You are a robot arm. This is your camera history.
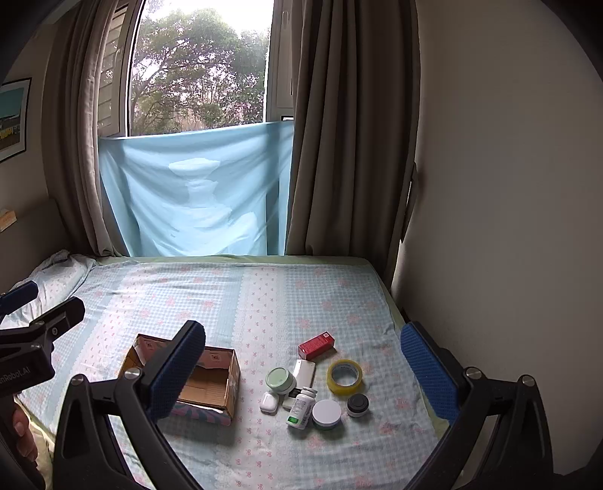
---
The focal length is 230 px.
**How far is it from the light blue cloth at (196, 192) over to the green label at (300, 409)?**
About 39.7 inches

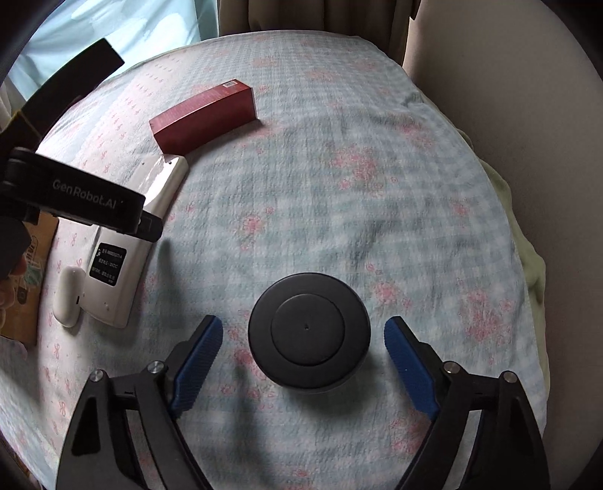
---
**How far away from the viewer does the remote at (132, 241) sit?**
About 5.3 inches

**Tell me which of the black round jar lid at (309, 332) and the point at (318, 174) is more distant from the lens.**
The point at (318, 174)

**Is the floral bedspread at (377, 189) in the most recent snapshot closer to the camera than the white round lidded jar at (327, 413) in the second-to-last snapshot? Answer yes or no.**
Yes

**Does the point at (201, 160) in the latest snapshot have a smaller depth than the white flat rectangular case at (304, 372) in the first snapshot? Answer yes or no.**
Yes

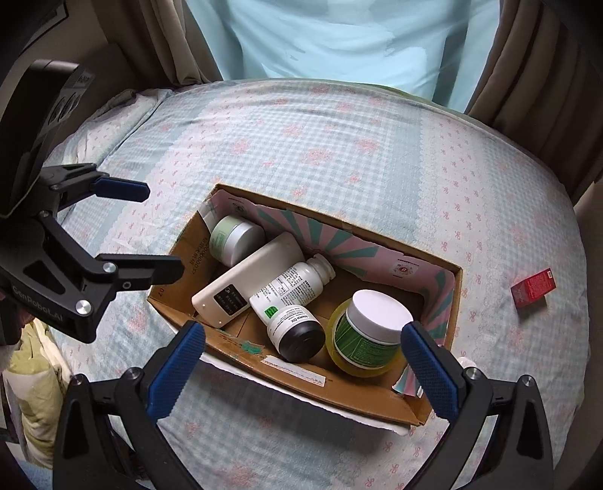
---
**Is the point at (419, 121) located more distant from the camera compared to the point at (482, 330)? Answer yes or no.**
Yes

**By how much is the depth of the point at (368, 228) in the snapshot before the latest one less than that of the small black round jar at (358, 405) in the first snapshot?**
11.2 inches

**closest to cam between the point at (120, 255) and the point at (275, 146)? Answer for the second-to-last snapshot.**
The point at (120, 255)

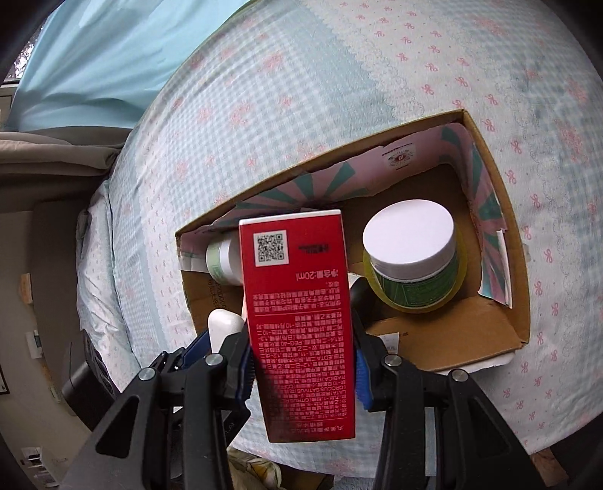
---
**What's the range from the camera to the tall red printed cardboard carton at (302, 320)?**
About 3.5 inches

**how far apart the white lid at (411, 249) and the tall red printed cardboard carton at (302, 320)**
About 3.7 inches

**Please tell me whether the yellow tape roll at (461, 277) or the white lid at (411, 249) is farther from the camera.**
The yellow tape roll

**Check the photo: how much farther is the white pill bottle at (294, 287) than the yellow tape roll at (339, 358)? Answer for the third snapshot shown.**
About 1.6 inches

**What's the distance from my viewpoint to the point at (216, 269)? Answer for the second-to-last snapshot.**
About 13.2 inches

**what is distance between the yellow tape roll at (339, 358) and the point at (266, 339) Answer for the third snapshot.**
About 4.3 inches

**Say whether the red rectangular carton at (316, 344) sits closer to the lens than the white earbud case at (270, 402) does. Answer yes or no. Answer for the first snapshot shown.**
No

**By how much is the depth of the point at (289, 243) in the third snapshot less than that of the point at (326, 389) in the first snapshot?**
8.8 inches

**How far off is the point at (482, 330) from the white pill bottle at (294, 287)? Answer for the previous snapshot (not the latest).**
About 12.1 inches

